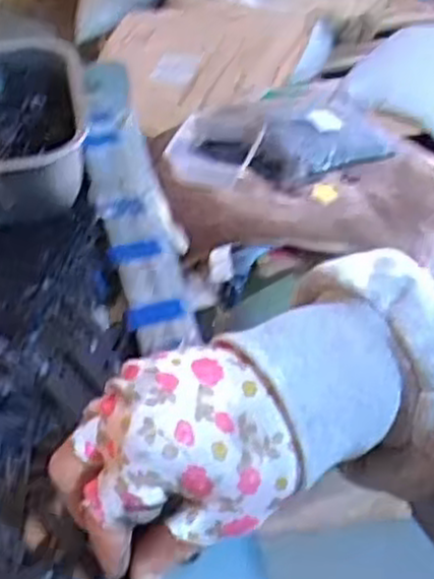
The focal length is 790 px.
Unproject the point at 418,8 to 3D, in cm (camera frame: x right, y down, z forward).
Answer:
(57.5, -81.2, 240.9)

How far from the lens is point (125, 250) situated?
47.7cm

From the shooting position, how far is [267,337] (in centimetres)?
32.2

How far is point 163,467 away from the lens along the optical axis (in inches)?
11.54

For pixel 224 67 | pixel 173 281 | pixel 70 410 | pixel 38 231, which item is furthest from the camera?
pixel 224 67

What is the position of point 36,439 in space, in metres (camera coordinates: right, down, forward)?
(-0.091, 0.076, 0.393)

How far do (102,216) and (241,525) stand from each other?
9.92 inches

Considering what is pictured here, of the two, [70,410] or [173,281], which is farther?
[173,281]

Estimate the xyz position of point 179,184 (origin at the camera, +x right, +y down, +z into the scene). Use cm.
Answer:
(-5.0, -13.5, 103.0)

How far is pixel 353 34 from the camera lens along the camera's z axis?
2234mm

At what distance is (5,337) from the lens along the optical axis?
43.7cm

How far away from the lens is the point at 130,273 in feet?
1.531

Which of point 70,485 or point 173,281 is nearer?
point 70,485

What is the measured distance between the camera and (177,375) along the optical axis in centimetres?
31.4

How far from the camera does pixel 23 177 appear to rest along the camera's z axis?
477 mm

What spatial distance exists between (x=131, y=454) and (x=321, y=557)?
28.7cm

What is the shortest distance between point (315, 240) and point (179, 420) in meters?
0.713

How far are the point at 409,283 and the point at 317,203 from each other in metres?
0.705

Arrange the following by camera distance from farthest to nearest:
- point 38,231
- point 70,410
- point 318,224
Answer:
1. point 318,224
2. point 38,231
3. point 70,410

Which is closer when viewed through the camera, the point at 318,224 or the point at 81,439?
the point at 81,439

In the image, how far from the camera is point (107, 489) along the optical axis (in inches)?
11.81

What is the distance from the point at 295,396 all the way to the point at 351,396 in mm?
22

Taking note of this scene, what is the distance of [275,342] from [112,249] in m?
0.195
